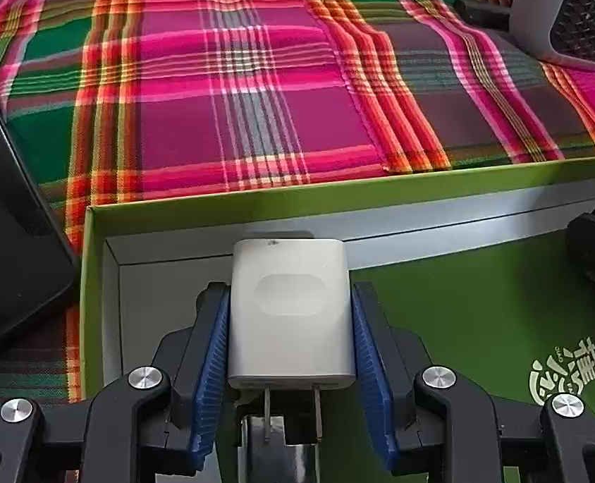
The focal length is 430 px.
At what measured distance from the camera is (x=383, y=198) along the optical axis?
0.133 metres

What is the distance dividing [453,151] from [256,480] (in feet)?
0.508

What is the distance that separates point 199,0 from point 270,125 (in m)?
0.107

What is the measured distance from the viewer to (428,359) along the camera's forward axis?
0.289 ft

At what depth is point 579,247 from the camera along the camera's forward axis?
14.9cm

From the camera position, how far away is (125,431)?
65mm

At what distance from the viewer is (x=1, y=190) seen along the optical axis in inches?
5.27

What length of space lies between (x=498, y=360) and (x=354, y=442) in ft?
0.191

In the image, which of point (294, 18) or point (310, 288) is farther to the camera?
point (294, 18)

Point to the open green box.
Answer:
[345,194]

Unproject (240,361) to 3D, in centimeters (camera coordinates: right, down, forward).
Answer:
(-1.4, 3.0, 10.5)

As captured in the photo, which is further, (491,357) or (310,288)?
(491,357)

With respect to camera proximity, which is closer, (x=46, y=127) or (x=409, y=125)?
(x=46, y=127)

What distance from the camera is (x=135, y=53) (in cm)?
18.6

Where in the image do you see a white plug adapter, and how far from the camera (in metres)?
(289,315), 0.111 metres

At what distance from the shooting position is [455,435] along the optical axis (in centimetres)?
6.5

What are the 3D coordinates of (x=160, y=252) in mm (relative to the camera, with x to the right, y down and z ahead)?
(-43, 4, 133)

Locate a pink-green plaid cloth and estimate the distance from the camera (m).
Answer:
(232, 70), 0.189 m

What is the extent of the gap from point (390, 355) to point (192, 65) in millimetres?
160

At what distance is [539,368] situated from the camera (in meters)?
0.137
